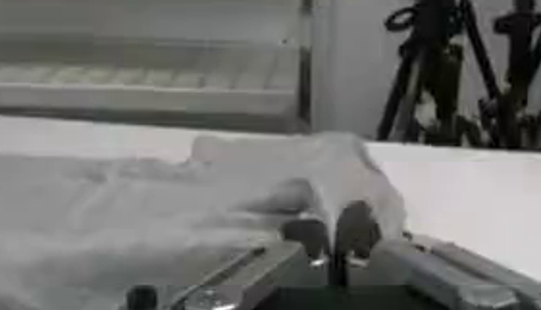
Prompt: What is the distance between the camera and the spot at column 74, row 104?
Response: It's about 112.2 cm away.

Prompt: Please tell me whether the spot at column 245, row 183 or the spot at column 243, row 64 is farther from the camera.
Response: the spot at column 243, row 64

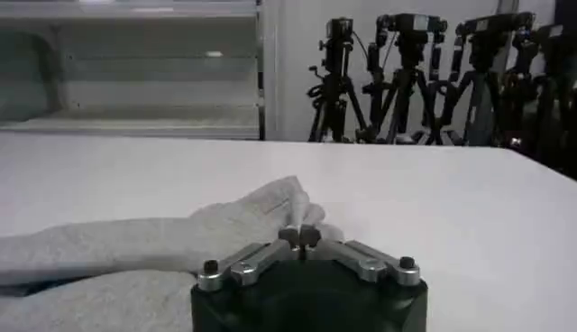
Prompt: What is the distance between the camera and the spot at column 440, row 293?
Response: It's about 21.4 cm away.

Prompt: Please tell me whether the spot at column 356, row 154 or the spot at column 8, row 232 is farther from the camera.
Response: the spot at column 356, row 154

